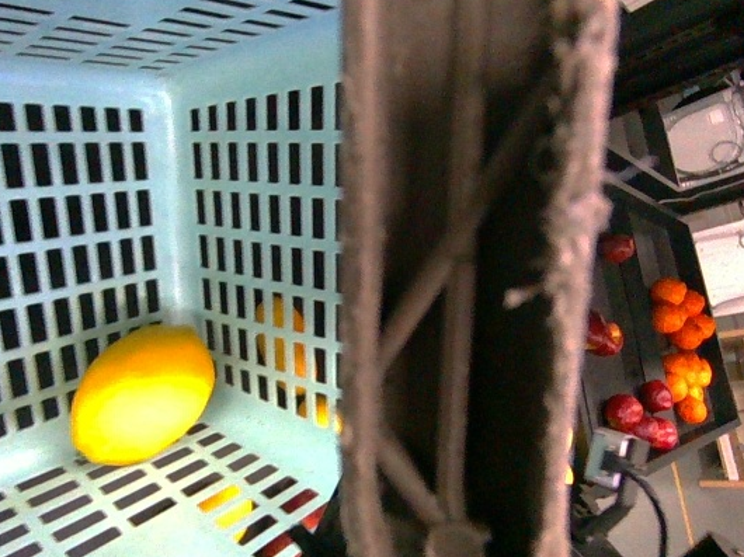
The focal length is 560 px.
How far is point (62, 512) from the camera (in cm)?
27.2
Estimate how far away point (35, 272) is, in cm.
28.5
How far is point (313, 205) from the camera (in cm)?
27.6
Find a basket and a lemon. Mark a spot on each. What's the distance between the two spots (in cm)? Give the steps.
Basket: pixel (32, 518), depth ≈ 26.8 cm
Lemon: pixel (141, 393), depth ≈ 29.0 cm
Gap across the image ≈ 7.2 cm
Depth gap = 29.0 − 26.8 = 2.2 cm
Straight-line distance = √(gap across the image² + depth gap²) = √(7.2² + 2.2²) = 7.5 cm
